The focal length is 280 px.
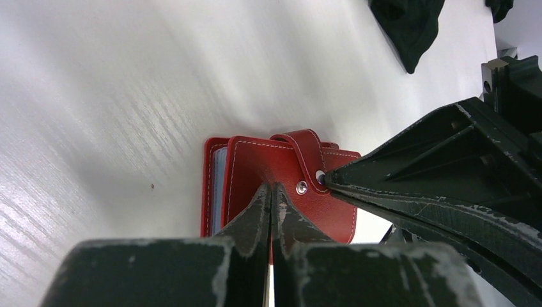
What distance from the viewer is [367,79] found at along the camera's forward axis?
0.747ft

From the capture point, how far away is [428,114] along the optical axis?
0.140m

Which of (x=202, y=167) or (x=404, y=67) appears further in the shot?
(x=404, y=67)

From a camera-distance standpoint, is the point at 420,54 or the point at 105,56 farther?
the point at 420,54

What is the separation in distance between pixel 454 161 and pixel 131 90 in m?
0.153

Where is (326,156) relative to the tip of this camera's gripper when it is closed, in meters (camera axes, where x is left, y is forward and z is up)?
(-0.034, 0.025, 0.017)

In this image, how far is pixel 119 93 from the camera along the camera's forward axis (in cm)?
12.3

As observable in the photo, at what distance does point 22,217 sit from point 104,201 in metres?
0.028

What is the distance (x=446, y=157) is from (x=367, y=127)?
107mm

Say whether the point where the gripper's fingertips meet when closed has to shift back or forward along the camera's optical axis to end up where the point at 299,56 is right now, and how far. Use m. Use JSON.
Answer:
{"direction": "forward", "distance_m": 0.034}

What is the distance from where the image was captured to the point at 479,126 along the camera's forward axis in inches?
4.59

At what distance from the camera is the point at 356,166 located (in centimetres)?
15.8

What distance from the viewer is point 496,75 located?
11.5cm

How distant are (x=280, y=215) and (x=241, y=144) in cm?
5.4

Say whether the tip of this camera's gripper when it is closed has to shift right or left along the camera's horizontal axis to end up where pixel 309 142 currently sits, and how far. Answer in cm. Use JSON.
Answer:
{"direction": "right", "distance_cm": 2.2}

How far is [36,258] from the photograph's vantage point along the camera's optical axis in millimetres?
110

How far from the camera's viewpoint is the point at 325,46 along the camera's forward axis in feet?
0.645

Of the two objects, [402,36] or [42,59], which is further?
[402,36]

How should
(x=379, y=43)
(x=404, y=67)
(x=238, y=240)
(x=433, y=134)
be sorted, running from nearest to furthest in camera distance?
(x=238, y=240), (x=433, y=134), (x=379, y=43), (x=404, y=67)

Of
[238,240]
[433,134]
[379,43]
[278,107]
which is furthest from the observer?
[379,43]

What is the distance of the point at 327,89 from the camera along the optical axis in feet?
0.659

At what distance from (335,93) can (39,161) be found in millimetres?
177

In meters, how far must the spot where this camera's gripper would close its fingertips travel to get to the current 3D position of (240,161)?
0.024

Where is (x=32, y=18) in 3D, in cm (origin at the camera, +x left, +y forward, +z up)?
(9.2, 10.4, 5.2)

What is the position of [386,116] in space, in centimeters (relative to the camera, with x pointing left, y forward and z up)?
(-10.0, 24.7, 3.4)

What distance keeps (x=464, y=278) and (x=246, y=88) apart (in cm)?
14.6

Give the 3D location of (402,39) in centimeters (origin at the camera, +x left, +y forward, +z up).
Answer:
(-11.3, 24.2, 10.1)
